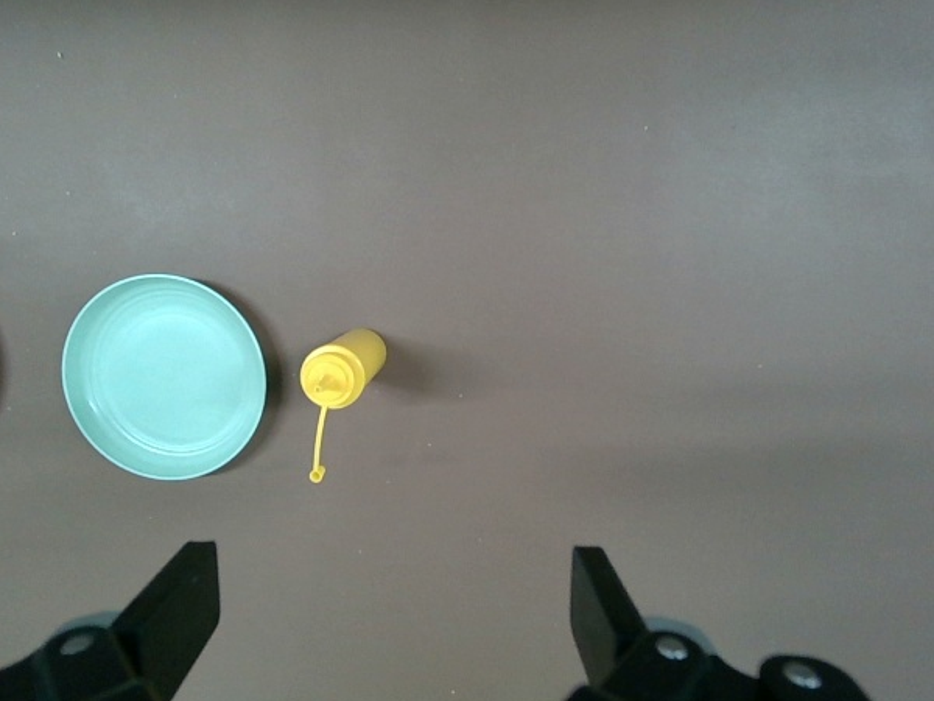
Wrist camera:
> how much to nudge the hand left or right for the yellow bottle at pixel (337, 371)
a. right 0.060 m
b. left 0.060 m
b. left 0.060 m
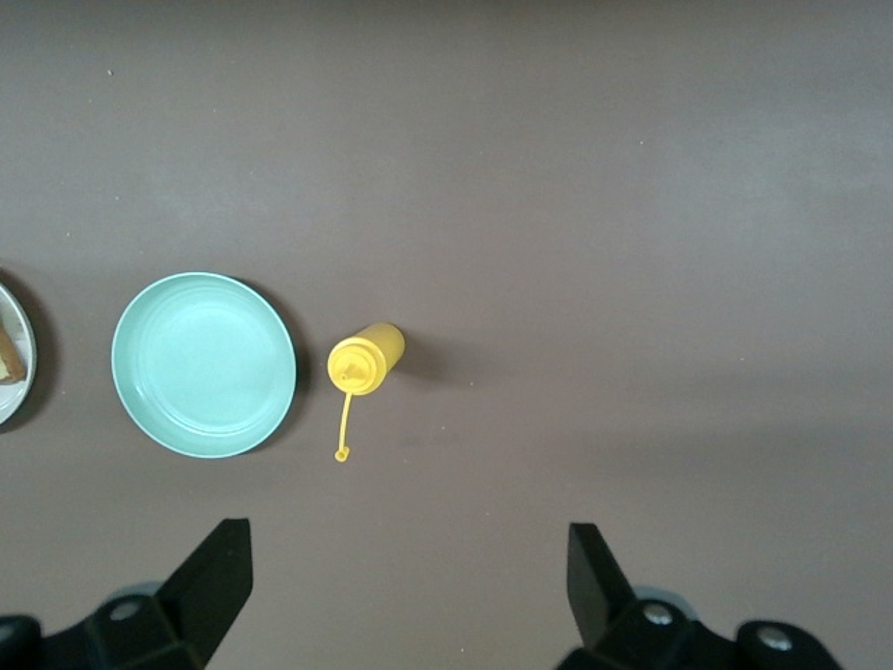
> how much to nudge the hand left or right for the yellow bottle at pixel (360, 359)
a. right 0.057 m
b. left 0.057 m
b. left 0.057 m
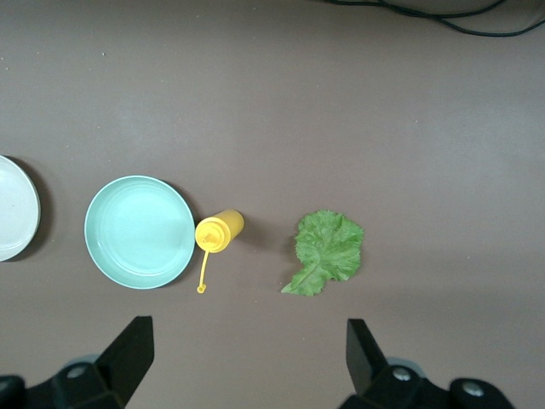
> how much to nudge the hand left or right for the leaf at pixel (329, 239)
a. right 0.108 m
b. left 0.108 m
a. right 0.108 m
